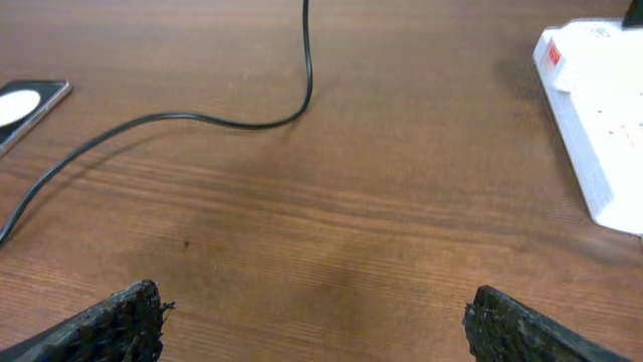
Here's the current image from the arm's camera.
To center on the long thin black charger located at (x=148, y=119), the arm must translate left.
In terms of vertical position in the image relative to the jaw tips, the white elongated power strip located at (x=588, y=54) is further up.
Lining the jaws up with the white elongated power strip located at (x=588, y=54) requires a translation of 18.3 cm right and 5.7 cm up.
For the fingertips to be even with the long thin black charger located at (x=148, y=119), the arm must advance 21.3 cm.
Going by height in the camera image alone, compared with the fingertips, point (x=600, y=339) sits lower.
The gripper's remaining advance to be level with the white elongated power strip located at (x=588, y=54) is 16.6 cm.
